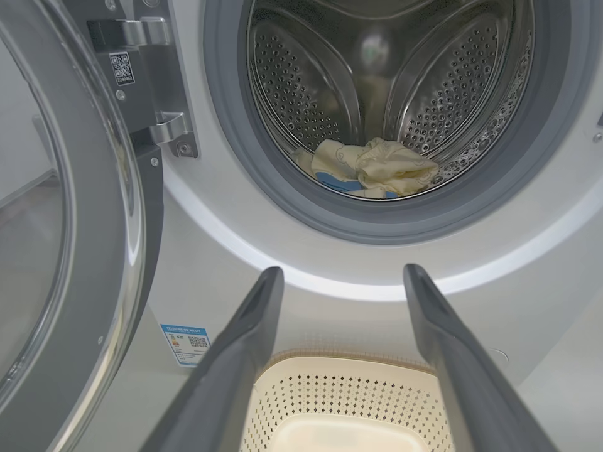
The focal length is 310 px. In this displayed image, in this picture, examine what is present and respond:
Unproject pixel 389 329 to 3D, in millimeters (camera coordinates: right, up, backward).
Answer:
(107, -128, -372)

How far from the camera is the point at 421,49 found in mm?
467

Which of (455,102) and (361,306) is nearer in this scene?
(361,306)

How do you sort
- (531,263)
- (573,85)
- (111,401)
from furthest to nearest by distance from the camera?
(111,401), (531,263), (573,85)

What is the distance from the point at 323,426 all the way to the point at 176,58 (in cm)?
45.1

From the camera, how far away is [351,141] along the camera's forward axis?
547 mm

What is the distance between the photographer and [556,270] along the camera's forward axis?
297 millimetres

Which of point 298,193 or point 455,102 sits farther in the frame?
point 455,102

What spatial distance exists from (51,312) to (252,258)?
0.575ft

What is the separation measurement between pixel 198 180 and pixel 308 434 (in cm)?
35.7

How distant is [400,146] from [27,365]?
459 millimetres

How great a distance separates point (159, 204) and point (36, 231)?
93 mm

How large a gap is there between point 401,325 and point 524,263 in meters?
0.153

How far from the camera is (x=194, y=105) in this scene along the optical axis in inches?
10.07

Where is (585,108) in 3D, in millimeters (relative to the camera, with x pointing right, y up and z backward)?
(229, 95, -218)

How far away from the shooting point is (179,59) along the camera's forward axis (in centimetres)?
23.4

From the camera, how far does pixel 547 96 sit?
0.224m

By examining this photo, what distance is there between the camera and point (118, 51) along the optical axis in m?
0.198

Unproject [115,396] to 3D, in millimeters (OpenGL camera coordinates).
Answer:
(-268, -247, -476)

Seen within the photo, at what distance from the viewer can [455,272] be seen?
33.0 centimetres

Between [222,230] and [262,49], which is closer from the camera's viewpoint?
[222,230]

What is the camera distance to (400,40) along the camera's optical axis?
46.6 cm

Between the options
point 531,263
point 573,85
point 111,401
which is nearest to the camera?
point 573,85
